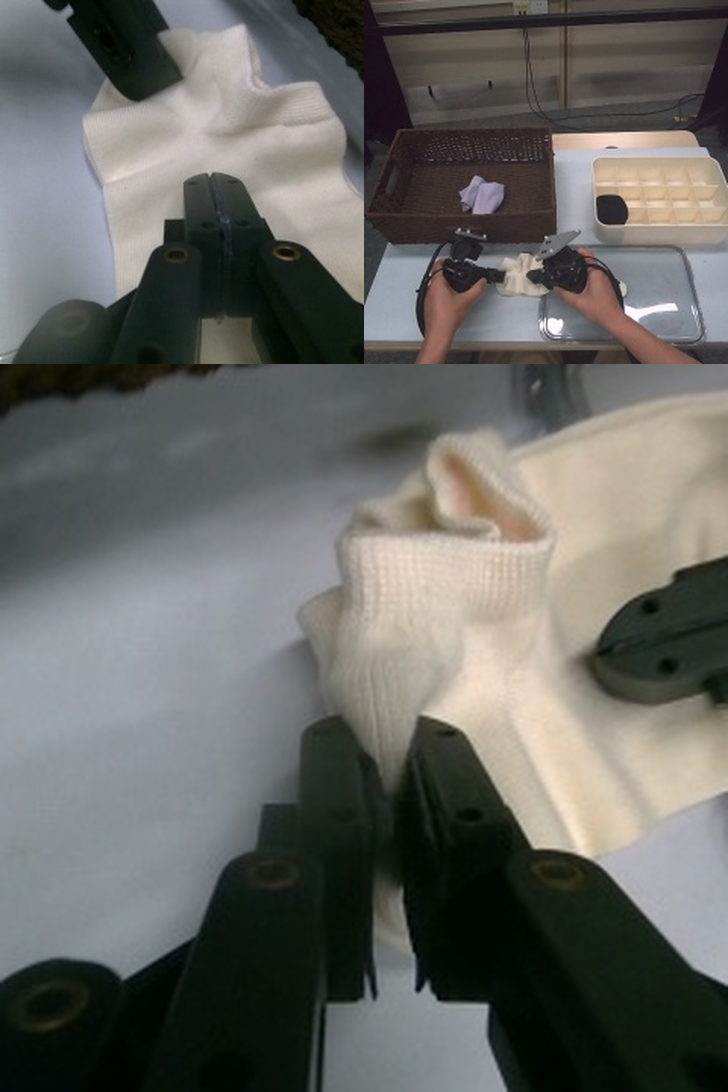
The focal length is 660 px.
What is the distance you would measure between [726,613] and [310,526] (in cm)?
7.4

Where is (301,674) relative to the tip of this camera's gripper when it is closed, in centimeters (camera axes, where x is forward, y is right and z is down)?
(0.6, -1.3, -1.7)

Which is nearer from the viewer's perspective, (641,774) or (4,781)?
(4,781)

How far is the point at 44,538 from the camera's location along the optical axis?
0.11 meters

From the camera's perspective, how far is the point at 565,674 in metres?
0.12

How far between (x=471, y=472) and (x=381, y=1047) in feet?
0.32

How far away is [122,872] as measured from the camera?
101 mm

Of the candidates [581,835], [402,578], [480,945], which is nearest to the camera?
[480,945]

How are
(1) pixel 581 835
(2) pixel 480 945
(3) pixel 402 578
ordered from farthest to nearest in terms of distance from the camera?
(1) pixel 581 835
(3) pixel 402 578
(2) pixel 480 945

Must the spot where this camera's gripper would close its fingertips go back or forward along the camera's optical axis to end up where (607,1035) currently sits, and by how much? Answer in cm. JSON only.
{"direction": "back", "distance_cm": 6.6}

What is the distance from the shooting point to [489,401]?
0.15 meters

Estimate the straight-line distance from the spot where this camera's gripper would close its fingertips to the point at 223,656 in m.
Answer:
0.03

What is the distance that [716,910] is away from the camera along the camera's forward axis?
0.15 metres

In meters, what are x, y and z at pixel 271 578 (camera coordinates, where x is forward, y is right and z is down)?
(0.121, -0.017, -0.028)

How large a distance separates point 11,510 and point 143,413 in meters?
0.03

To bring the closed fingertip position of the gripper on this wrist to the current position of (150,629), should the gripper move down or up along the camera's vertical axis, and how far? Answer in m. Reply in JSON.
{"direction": "up", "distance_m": 0.024}

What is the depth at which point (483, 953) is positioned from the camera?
73 millimetres

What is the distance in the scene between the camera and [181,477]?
0.12 meters

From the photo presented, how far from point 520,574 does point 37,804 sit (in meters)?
0.08

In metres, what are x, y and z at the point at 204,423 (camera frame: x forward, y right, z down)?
(0.122, -0.030, -0.057)

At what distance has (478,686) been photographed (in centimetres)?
10.8

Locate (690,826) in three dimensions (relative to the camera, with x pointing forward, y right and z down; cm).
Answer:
(15.0, 7.1, 2.2)

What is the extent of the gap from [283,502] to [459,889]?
0.279 feet

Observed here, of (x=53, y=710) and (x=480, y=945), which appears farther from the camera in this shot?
(x=53, y=710)

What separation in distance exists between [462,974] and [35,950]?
63 millimetres

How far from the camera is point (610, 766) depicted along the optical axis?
4.77 inches

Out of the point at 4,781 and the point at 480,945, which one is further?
the point at 4,781
